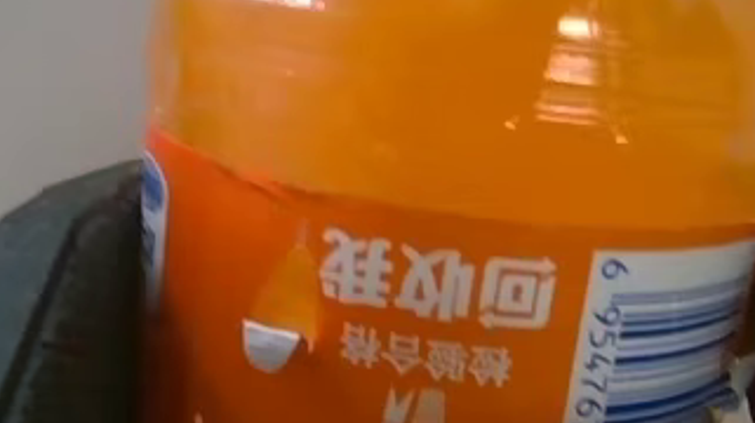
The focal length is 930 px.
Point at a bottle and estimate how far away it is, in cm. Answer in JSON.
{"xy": [471, 62], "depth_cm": 7.0}
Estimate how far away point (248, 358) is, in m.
0.074
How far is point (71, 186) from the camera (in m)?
0.086
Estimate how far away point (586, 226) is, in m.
0.070
